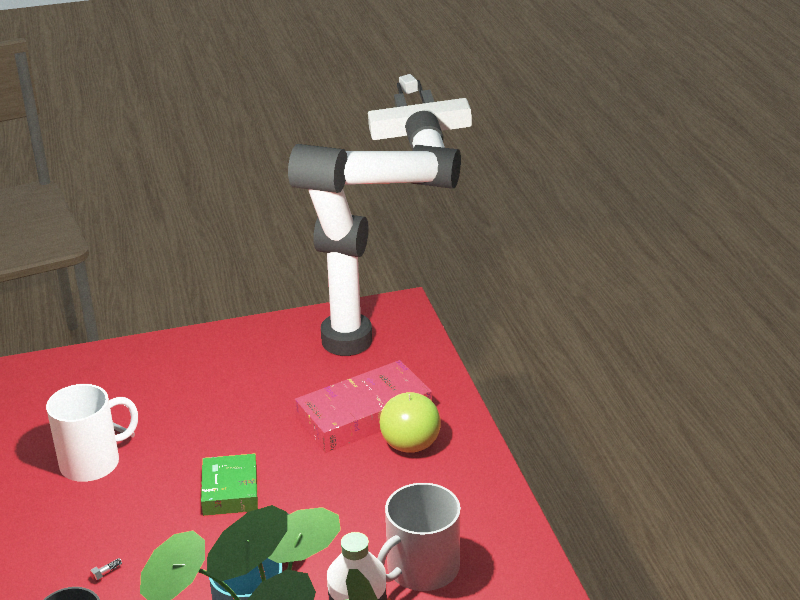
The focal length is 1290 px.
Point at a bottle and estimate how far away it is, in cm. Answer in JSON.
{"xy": [359, 560], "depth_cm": 140.9}
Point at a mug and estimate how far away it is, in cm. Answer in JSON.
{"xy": [419, 550], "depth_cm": 153.0}
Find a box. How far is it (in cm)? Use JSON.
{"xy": [354, 404], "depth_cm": 181.5}
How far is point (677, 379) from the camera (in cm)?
336.2
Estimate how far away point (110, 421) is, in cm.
173.7
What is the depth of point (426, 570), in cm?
154.8
